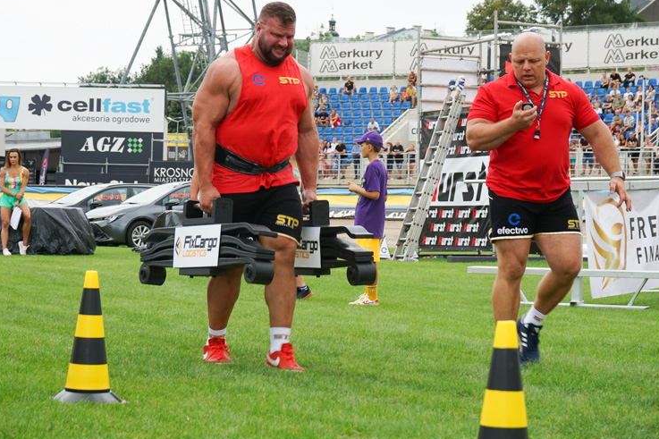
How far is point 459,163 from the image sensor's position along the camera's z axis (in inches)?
713

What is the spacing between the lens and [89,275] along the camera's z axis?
14.2ft

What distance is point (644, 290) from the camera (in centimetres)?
1123

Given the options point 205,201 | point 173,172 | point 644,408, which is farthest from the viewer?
point 173,172

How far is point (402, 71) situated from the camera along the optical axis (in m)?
45.3

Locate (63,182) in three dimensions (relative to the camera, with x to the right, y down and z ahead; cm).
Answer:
(-955, -131, 3266)

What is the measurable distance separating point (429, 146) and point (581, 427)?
1517cm

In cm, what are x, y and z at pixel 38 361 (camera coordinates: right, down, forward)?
(-169, 82, 526)

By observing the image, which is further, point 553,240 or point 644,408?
point 553,240

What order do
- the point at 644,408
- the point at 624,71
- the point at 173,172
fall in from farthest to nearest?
the point at 624,71
the point at 173,172
the point at 644,408

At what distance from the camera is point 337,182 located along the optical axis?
29.9 meters

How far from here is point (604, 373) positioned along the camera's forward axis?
545cm

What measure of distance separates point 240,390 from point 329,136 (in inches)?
1443

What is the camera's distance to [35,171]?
34.6 m

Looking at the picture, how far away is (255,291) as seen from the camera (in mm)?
10598

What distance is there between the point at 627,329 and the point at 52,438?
561 cm

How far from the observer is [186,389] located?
4594mm

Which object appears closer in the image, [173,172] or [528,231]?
[528,231]

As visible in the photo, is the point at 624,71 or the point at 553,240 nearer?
the point at 553,240

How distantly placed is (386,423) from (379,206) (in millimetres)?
6331

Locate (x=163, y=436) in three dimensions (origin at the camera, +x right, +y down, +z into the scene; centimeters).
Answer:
(-66, 86, 361)

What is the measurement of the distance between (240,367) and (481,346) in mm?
1901

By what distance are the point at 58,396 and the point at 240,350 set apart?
1990mm
